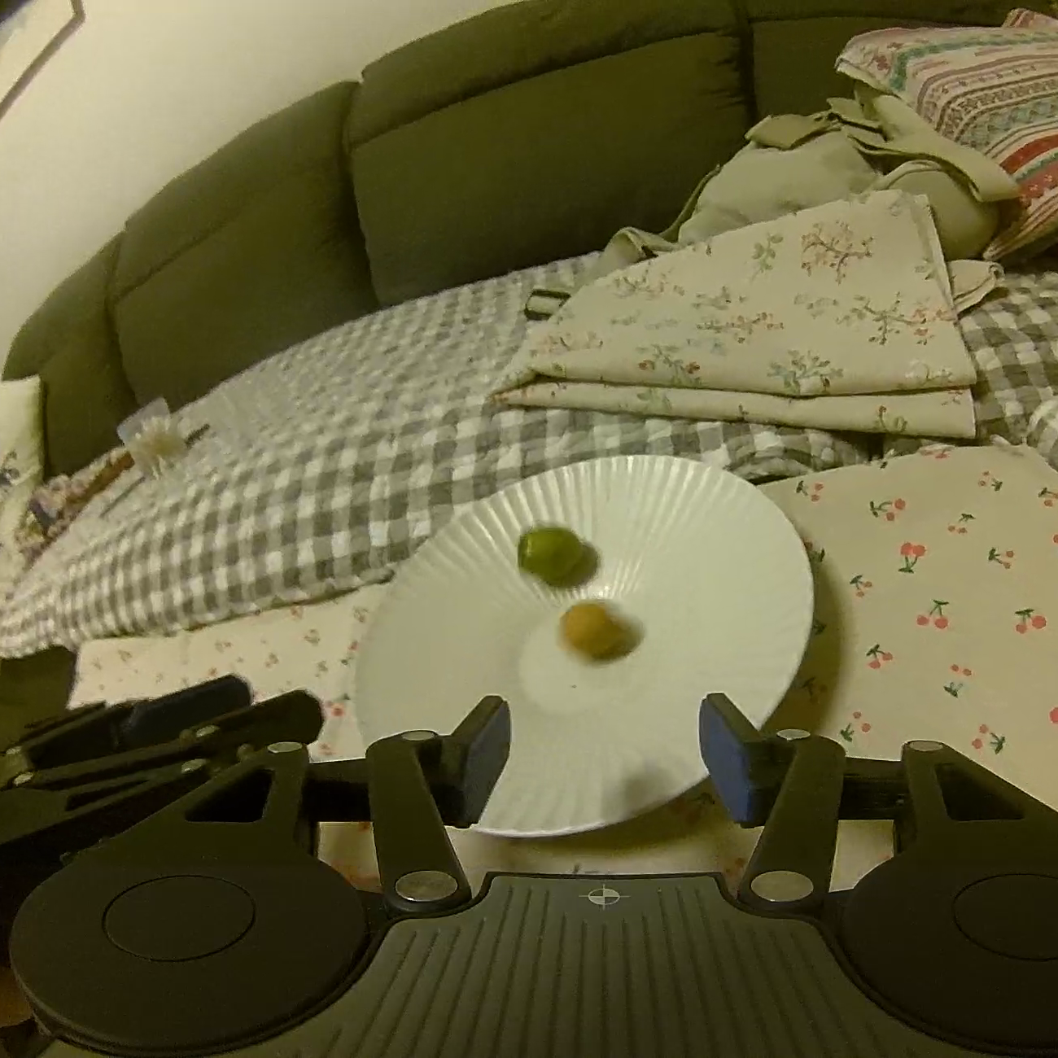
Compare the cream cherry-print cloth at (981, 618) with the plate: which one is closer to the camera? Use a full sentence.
Comparing the cream cherry-print cloth at (981, 618) and the plate, the smaller distance from the camera belongs to the cream cherry-print cloth.
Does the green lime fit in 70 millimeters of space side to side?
Yes
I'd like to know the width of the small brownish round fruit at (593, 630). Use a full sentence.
Edge to edge, the small brownish round fruit at (593, 630) spans 33 millimeters.
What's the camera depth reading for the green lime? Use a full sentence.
As far as I can tell, the green lime is 308 millimeters from the camera.
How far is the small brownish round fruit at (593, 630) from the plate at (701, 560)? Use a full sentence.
The distance separating the small brownish round fruit at (593, 630) and the plate at (701, 560) is roughly 61 millimeters.
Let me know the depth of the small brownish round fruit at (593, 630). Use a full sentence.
Looking through the camera, the small brownish round fruit at (593, 630) is about 276 millimeters away.
